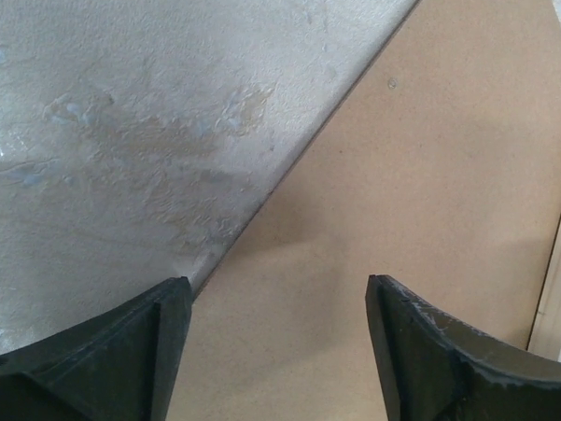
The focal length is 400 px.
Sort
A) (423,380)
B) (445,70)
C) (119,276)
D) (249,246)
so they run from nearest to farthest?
(423,380) < (119,276) < (249,246) < (445,70)

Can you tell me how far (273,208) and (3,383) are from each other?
115 mm

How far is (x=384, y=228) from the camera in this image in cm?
19.3

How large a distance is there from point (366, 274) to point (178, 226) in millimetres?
94

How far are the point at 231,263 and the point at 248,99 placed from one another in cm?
6.4

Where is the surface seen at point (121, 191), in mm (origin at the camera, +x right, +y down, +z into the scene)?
(-53, -6, 137)

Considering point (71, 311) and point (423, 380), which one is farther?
point (71, 311)

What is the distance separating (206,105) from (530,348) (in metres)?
0.28

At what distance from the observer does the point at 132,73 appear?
132 mm

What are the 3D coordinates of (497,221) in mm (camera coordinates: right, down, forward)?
(130, 7, 233)

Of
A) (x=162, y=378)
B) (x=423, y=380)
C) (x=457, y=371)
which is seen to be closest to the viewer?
(x=457, y=371)

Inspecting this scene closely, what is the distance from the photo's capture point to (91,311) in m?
0.14

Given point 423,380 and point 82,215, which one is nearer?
point 423,380

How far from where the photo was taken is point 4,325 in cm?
12.9

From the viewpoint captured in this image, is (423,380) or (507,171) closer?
(423,380)

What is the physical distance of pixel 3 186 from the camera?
12.2 centimetres

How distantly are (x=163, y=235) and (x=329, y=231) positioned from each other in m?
0.07

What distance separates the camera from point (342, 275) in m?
0.19

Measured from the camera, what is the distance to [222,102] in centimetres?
14.7

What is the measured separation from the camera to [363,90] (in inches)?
6.77

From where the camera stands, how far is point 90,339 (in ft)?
0.29

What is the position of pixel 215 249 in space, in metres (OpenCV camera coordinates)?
(-0.025, 0.015, 0.157)

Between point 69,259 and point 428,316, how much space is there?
11.3 cm
